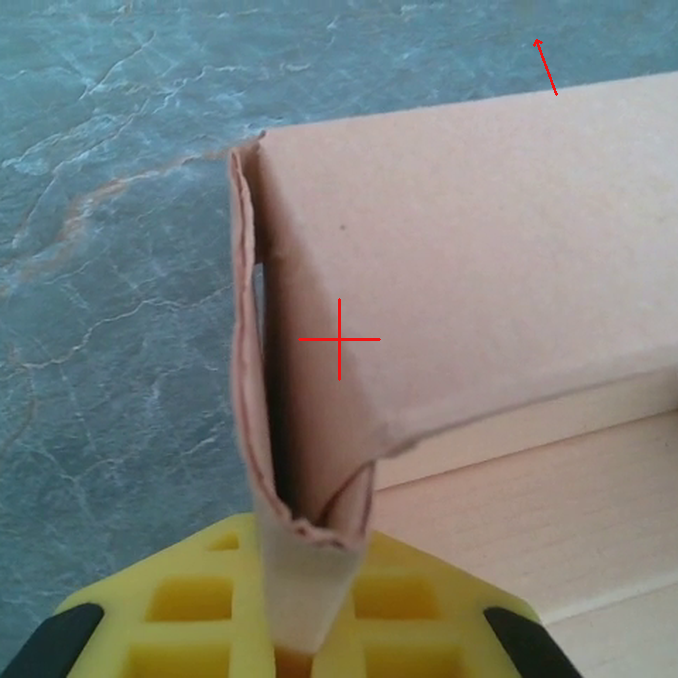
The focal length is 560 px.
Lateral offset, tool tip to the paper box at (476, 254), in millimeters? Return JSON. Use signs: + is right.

{"right_mm": 21}

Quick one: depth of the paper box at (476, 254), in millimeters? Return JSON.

{"result_mm": 64}

